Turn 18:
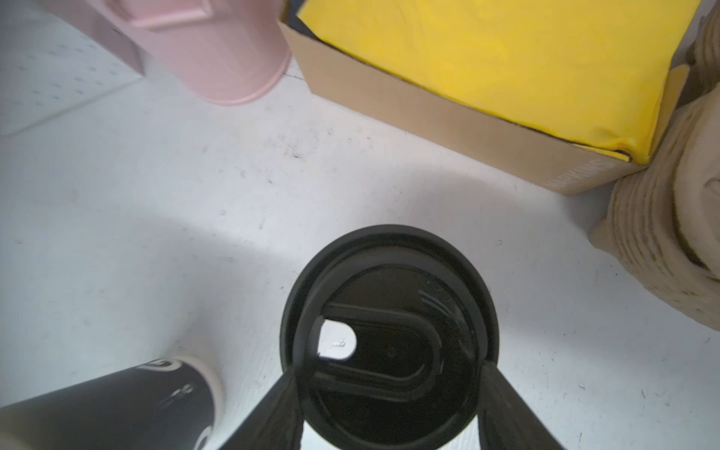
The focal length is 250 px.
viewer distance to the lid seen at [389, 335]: 0.094 m.
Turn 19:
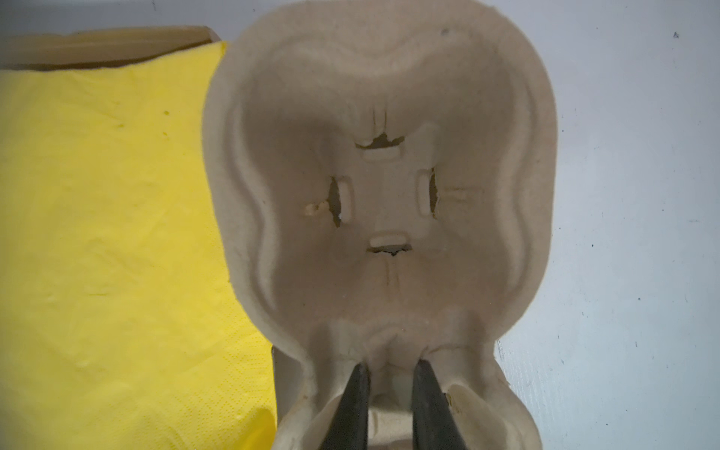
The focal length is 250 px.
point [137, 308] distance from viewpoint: 0.133 m.
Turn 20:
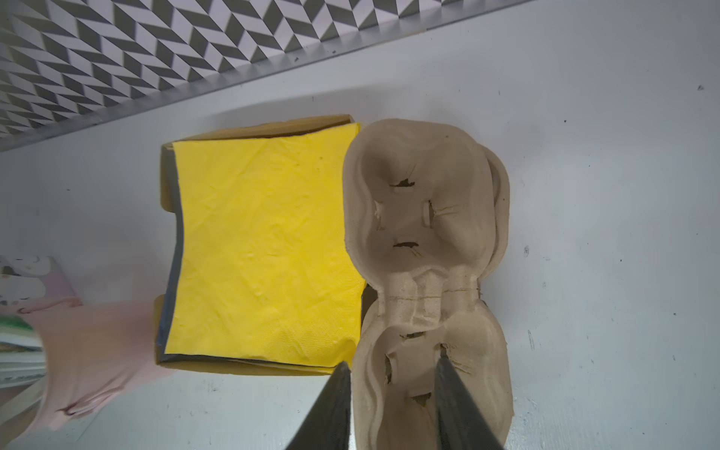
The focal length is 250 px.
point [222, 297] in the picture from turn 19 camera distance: 0.134 m.
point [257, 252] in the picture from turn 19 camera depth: 0.078 m.
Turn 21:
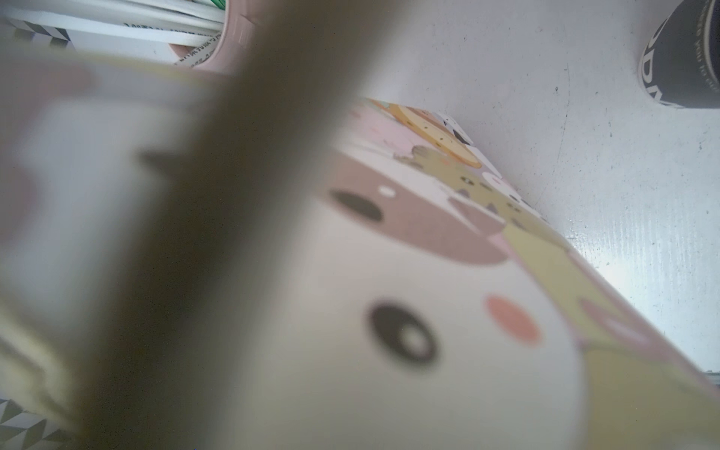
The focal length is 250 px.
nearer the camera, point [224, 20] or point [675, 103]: Point [675, 103].
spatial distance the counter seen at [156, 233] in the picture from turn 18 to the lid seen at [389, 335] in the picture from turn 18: 0.193 m.
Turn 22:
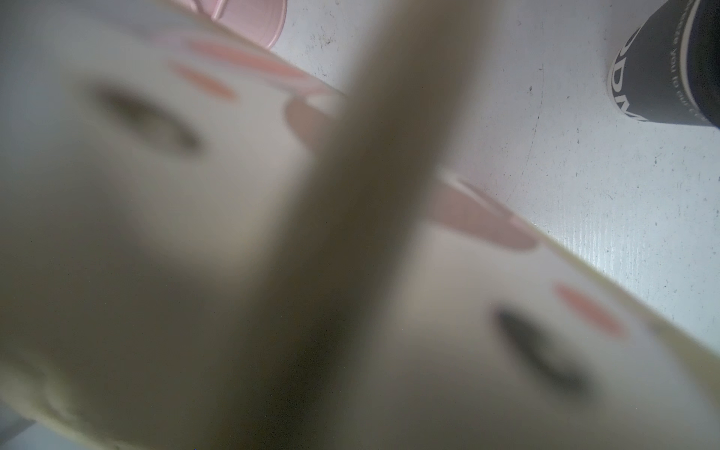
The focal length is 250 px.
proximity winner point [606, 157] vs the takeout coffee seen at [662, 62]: The takeout coffee seen at [662, 62].
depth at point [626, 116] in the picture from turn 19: 0.190 m.
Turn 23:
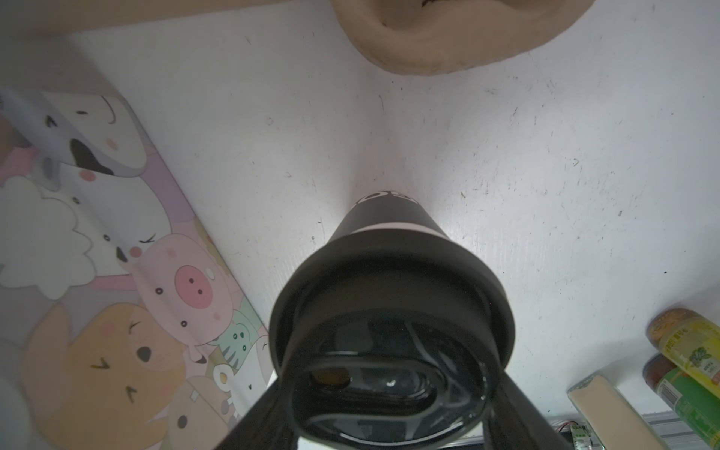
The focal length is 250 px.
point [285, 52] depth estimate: 0.147 m.
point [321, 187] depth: 0.178 m.
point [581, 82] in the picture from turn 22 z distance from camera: 0.192 m.
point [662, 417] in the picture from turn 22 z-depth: 0.094 m.
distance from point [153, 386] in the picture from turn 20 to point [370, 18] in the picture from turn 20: 0.477 m.
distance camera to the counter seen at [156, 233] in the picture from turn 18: 0.183 m.
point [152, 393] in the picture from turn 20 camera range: 0.300 m.
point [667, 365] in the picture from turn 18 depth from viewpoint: 0.170 m.
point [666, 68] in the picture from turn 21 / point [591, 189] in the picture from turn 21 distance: 0.089 m.
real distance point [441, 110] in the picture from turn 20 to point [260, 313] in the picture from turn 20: 0.265 m.
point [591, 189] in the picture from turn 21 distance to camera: 0.221 m.
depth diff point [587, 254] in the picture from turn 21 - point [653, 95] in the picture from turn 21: 0.053 m.
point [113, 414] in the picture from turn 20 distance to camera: 0.307 m.
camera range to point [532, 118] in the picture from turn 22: 0.209 m.
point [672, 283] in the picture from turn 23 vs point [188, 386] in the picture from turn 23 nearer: Point [188, 386] in the picture from turn 23.
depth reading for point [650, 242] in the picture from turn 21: 0.216 m.
